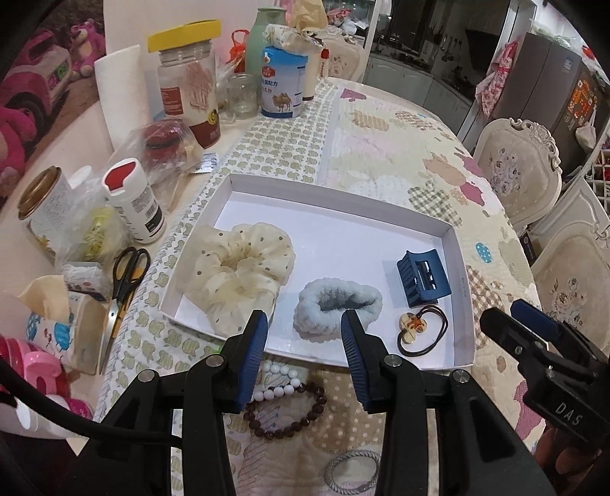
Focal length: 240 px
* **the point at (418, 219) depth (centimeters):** 30.9
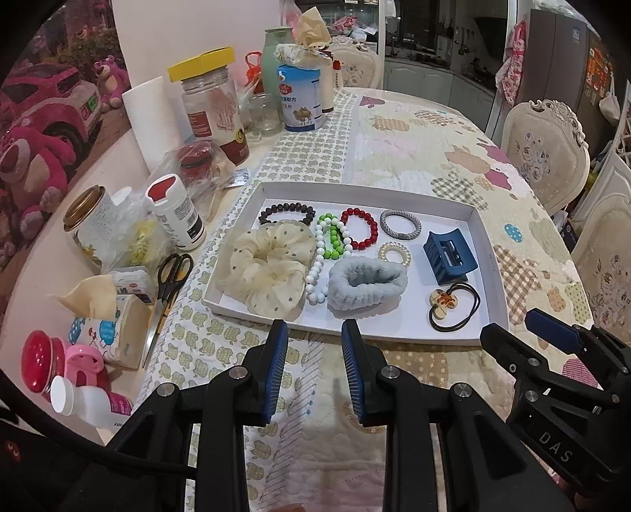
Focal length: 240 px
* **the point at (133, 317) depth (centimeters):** 23.2
